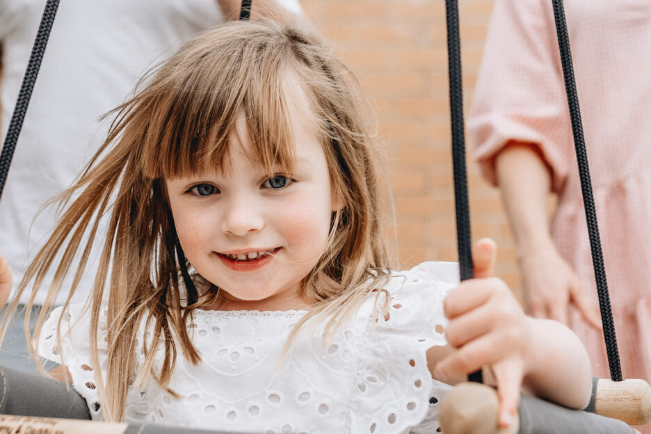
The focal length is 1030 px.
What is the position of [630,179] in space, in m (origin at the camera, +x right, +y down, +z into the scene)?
(0.49, -0.06, 1.62)

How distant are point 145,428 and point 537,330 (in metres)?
0.34

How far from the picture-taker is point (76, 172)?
1.85 metres

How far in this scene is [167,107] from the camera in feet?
4.15

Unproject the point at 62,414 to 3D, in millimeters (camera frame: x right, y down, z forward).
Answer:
(-288, 216, 1167)

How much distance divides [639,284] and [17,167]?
1115 millimetres

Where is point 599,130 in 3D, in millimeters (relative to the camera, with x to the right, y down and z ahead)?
(453, -143, 1669)

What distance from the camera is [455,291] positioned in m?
0.84

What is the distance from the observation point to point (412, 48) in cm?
424

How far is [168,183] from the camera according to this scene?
128 cm

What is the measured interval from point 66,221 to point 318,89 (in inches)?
14.2

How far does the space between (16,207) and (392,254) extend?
2.49 feet

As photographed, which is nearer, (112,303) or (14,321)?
(112,303)

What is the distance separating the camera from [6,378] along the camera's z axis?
1.04 metres

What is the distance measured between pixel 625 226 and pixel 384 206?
42 centimetres

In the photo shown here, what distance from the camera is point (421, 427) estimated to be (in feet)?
3.91

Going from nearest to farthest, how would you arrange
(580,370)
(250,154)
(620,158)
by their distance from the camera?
(580,370)
(250,154)
(620,158)

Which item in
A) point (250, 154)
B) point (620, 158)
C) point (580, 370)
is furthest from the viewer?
point (620, 158)

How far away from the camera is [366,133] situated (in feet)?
4.62

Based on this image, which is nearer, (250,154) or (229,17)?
(250,154)

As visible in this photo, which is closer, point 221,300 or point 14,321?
point 221,300

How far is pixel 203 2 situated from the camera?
196 cm

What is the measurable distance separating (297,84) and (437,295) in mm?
321
